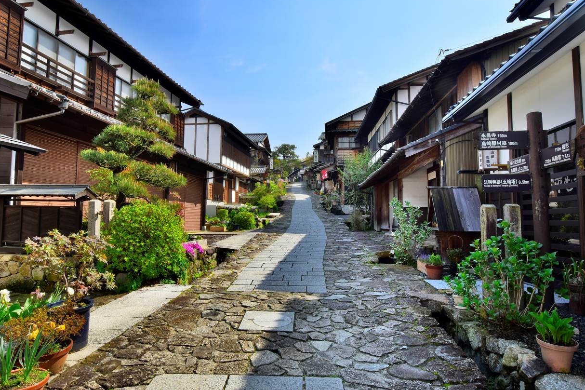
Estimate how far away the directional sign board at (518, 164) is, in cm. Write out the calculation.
Opposite edges: (508, 163), (529, 163)
True size ≈ 30.2 cm
Apparent size = 529 - 508 = 21 px
Focal length ≈ 320 px
Depth = focal length × true size / apparent size = 320 × 30.2 / 21 = 460.2 cm
